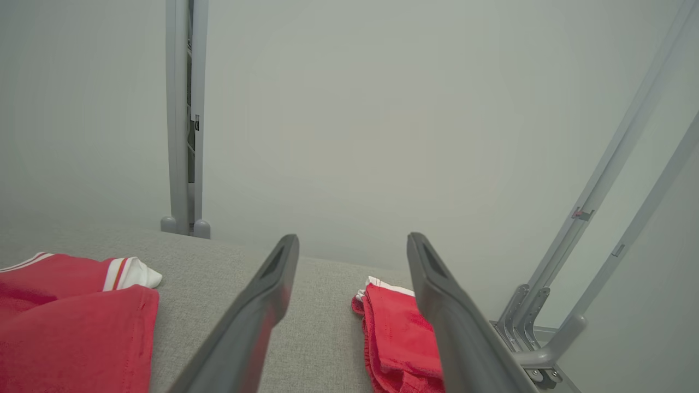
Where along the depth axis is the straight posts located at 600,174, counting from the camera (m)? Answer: 0.685 metres
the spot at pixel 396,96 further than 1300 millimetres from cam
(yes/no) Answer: no
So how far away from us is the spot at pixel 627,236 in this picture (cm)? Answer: 61.2 centimetres
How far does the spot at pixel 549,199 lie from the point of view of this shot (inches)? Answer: 28.1 inches
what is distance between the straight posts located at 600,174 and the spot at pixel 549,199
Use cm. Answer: 14.0 centimetres
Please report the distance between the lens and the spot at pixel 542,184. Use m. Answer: 0.698 metres
